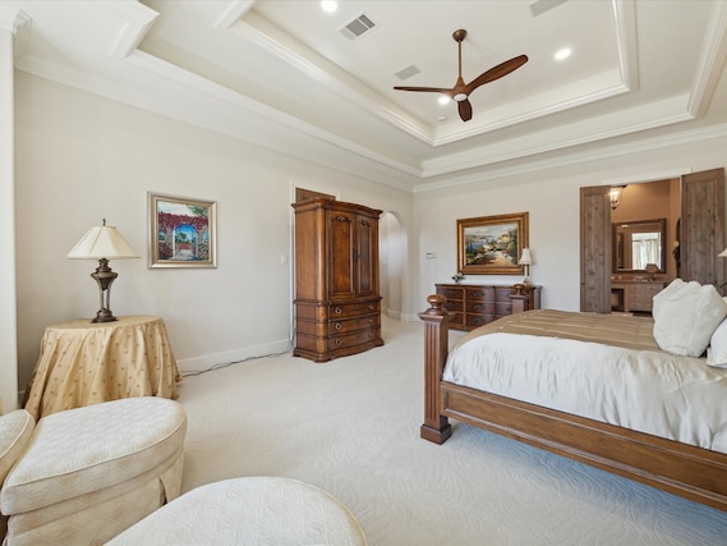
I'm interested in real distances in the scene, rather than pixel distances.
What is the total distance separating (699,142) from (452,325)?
13.6 feet

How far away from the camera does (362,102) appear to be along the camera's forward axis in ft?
12.3

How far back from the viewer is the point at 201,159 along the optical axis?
3649mm

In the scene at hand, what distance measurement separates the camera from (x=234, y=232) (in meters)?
3.95

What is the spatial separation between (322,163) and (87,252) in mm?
3158

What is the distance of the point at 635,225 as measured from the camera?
6.81 m

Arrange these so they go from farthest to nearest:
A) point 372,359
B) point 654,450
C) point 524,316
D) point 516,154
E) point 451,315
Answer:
1. point 516,154
2. point 372,359
3. point 524,316
4. point 451,315
5. point 654,450

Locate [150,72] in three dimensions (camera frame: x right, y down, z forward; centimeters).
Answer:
(-184, -174, 287)

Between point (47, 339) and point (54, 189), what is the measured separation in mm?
1311

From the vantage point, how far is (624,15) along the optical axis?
240cm

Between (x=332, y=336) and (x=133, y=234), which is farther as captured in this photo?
(x=332, y=336)

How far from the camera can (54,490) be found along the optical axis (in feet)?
3.75

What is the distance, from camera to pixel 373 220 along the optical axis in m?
4.58

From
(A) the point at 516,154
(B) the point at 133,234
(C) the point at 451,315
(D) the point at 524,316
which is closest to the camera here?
(C) the point at 451,315

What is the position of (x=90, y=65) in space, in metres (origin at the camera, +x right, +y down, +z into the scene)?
(-2.29, -1.74, 2.81)

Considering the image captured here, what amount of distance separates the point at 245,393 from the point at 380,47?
3.47 m

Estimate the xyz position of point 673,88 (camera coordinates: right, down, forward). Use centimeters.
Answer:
(346, -205, 342)

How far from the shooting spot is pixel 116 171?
311 cm

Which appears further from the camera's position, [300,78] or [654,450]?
[300,78]

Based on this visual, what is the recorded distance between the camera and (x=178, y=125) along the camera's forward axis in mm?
3490

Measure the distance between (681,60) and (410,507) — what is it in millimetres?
4457

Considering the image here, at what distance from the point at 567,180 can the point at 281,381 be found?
5077mm
